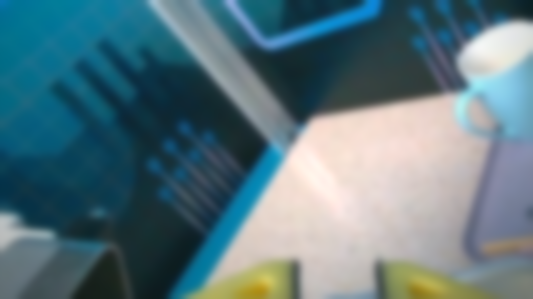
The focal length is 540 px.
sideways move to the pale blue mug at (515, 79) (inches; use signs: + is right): +6.5
